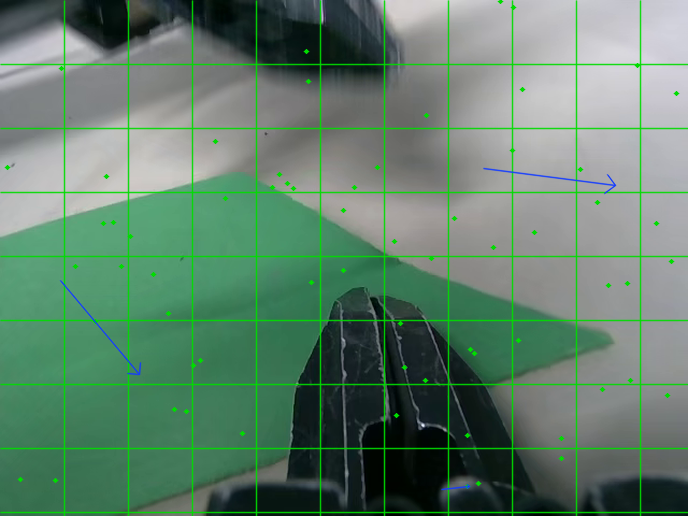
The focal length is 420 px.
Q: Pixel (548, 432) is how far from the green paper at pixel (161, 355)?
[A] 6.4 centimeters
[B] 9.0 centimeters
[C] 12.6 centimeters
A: B
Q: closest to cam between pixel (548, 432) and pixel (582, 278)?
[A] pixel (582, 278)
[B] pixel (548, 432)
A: B
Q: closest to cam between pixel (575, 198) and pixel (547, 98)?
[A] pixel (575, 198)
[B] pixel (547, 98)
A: A
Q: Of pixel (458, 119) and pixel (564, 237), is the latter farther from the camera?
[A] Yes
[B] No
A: B
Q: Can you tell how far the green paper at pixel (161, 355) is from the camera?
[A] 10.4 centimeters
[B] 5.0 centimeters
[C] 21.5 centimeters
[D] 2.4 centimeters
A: A
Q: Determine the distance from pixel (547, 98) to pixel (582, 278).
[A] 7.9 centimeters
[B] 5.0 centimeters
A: A
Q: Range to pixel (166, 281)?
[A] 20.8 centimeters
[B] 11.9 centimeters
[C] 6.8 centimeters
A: B
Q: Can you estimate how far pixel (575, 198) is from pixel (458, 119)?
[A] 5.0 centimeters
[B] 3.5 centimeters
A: A
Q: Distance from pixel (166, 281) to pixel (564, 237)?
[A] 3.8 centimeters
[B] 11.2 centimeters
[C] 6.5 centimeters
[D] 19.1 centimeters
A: B
